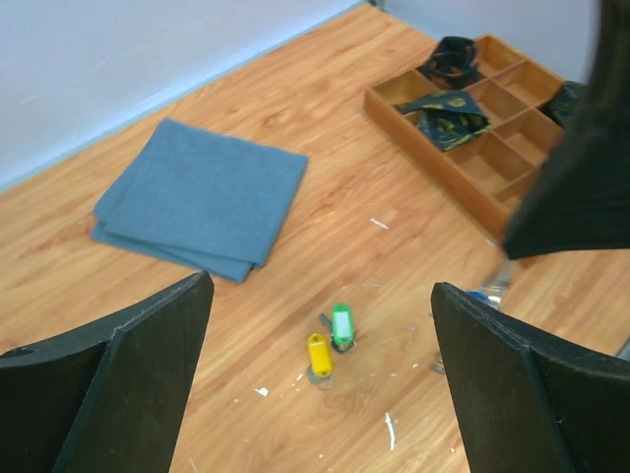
(1) Is the spot at pixel x=136, y=205 at less than 0.2 m from the camera? Return JSON.
Solution: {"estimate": false}
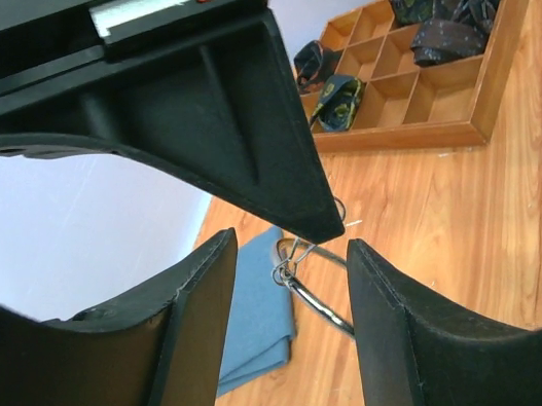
(2) Is the spot at pixel x=532, y=26 at less than 0.3 m from the camera? Return JSON.
Solution: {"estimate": false}
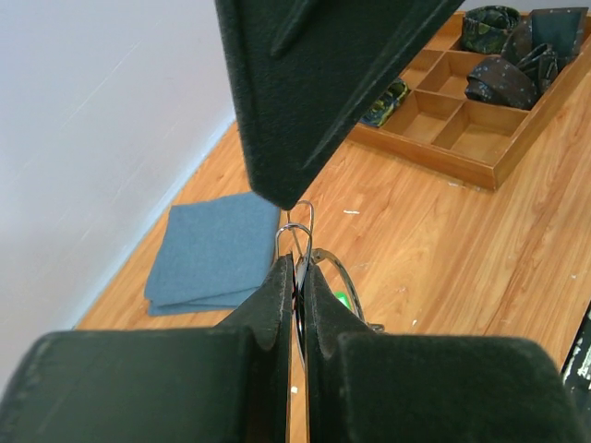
(3) Is the spot at pixel x=131, y=318 at less than 1 m from the camera? Return JSON.
Solution: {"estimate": true}
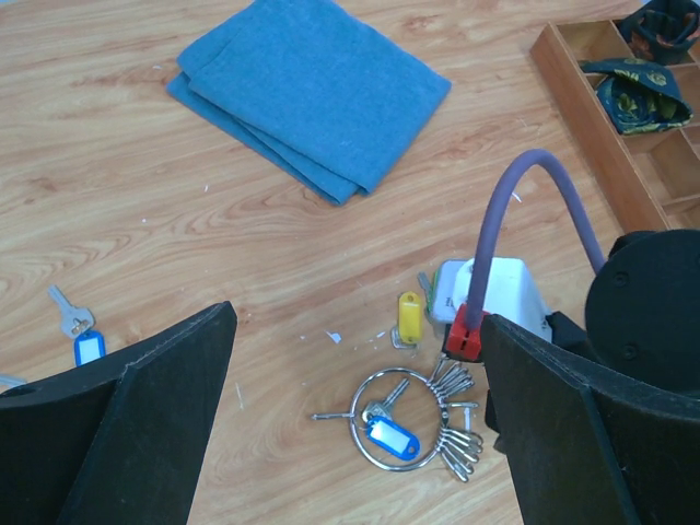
(4) Is the spot at pixel x=434, y=499 at less than 0.8 m from the camera? Return JSON.
Solution: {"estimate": true}
